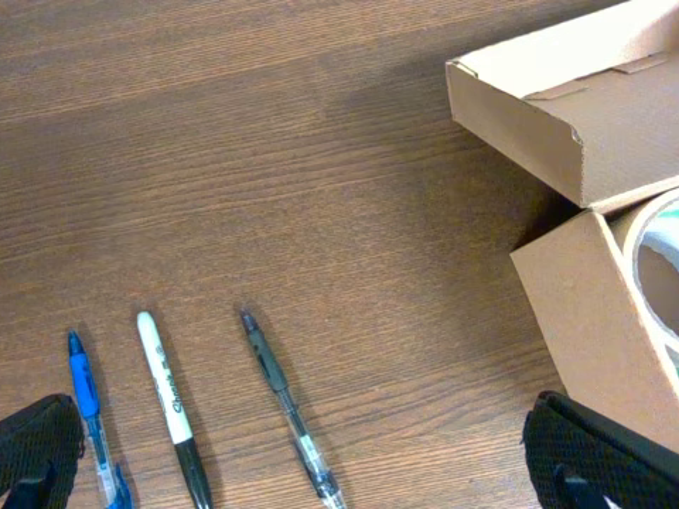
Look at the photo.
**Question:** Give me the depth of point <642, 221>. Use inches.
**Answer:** 9.0 inches

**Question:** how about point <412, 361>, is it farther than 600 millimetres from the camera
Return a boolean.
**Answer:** false

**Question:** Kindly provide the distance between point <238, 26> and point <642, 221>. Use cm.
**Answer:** 29.7 centimetres

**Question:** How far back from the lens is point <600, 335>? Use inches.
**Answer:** 9.3 inches

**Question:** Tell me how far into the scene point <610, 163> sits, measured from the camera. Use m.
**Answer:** 0.234 metres

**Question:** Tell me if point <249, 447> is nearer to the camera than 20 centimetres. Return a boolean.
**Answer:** false

